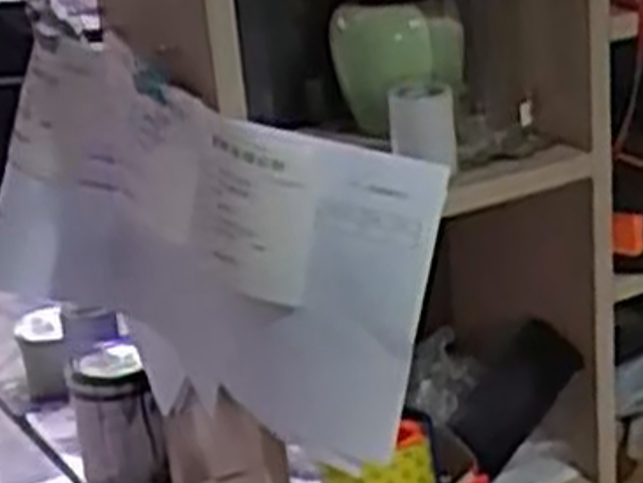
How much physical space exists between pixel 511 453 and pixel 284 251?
418mm

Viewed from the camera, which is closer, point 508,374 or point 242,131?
point 242,131

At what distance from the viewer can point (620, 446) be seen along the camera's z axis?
116.6 cm

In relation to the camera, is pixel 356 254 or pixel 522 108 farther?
pixel 522 108

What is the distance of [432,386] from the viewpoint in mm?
1205

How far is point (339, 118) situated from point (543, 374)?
28.7 cm

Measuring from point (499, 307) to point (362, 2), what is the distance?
0.34 meters

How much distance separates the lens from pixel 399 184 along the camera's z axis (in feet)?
2.78

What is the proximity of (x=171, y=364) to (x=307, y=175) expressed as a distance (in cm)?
31.0

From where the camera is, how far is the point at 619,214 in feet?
3.48

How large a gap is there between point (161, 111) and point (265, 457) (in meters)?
0.28

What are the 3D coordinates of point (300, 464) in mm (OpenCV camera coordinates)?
(-16, 174, 1053)

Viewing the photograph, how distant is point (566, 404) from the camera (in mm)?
1145

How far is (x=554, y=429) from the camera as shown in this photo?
1158 millimetres

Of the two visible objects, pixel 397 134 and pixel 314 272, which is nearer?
pixel 314 272

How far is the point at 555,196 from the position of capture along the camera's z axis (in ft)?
3.57

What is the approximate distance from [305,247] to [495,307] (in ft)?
1.50

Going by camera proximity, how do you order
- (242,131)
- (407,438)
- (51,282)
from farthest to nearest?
(51,282), (407,438), (242,131)

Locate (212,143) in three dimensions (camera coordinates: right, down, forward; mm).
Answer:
(-69, -62, 867)

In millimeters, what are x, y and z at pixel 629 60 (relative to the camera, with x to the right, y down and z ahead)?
(243, -143, 1034)

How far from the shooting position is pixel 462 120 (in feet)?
3.70

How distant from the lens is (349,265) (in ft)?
2.79

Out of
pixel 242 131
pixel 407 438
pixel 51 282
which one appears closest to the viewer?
pixel 242 131
